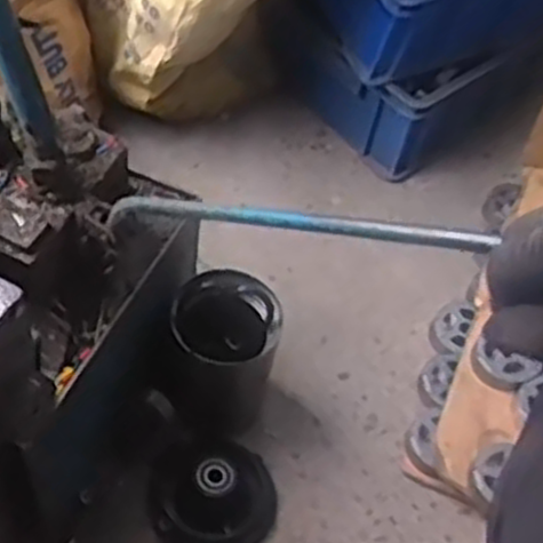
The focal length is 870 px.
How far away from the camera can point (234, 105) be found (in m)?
1.357

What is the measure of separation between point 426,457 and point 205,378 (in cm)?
27.1

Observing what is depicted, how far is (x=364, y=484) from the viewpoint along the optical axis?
102.6 centimetres

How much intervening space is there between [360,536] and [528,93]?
0.694 metres

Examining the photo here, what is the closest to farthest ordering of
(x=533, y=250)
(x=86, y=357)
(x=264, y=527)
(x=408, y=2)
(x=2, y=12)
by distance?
(x=533, y=250) → (x=2, y=12) → (x=86, y=357) → (x=264, y=527) → (x=408, y=2)

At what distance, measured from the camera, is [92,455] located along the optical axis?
0.925 meters

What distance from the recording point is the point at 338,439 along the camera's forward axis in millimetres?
1054

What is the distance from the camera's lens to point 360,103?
1.292 m

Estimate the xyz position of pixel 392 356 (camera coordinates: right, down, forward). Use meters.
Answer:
(0.154, 0.111, 1.134)

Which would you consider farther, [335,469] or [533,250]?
[335,469]

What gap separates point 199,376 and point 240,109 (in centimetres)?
50.9

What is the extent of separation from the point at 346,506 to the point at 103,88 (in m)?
0.707

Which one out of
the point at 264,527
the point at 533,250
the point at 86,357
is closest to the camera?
the point at 533,250

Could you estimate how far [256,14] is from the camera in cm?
133.9

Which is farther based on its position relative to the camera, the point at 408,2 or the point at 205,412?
the point at 408,2

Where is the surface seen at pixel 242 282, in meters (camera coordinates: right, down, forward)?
(-0.032, 0.014, 0.943)

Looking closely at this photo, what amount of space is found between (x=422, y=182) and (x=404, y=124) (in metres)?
0.116

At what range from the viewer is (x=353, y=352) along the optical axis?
1.141 metres

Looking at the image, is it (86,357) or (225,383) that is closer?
(86,357)

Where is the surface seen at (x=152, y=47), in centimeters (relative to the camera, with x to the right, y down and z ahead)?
(-15.6, -28.7, 115.0)

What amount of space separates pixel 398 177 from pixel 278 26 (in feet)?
0.932

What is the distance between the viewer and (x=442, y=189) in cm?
135.0

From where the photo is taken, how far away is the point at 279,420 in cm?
105.1
